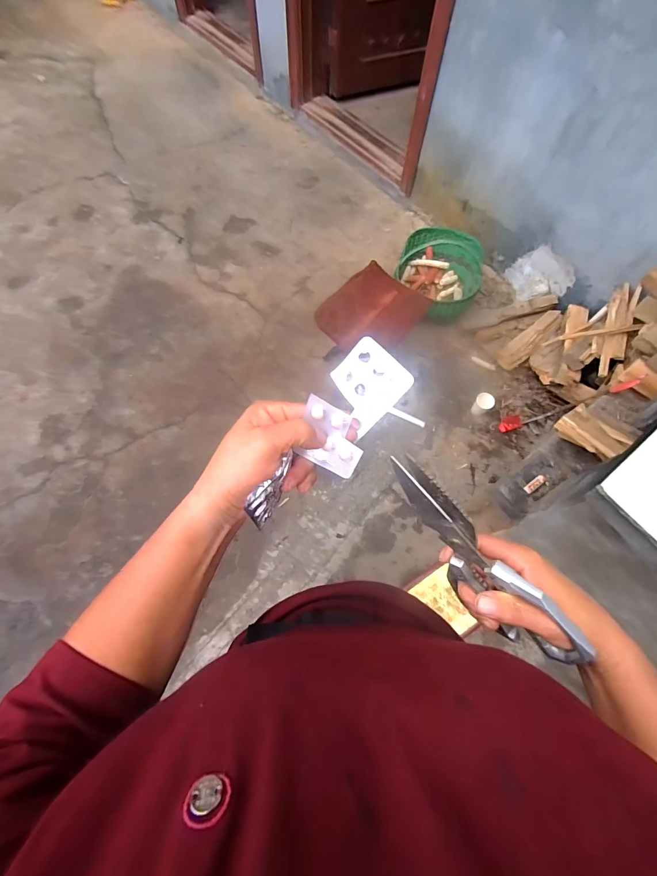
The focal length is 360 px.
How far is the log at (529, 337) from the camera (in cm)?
156.8
